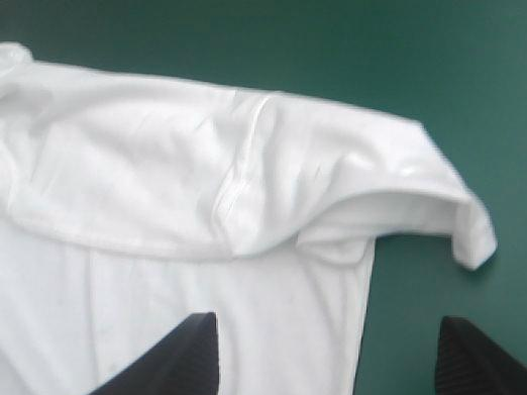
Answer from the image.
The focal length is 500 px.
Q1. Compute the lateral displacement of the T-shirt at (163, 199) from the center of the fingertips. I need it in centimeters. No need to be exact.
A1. Probably 11 cm to the left.

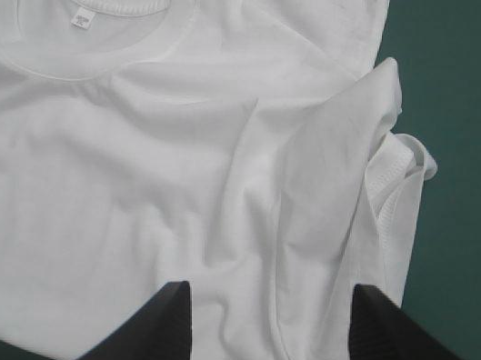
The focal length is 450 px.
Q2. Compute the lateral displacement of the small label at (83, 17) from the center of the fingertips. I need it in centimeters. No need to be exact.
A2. Probably 15 cm to the left.

